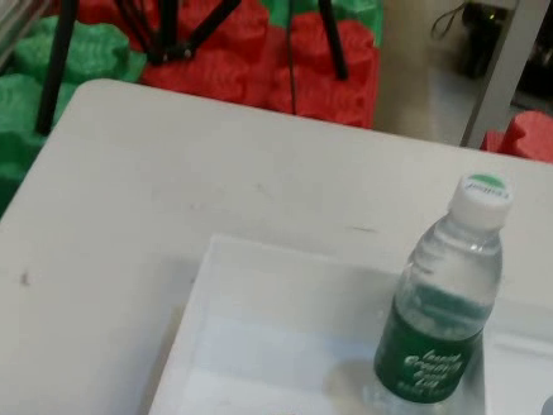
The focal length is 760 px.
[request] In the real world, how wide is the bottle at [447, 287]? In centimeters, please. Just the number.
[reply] 5.7
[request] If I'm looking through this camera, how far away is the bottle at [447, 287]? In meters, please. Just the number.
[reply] 0.449
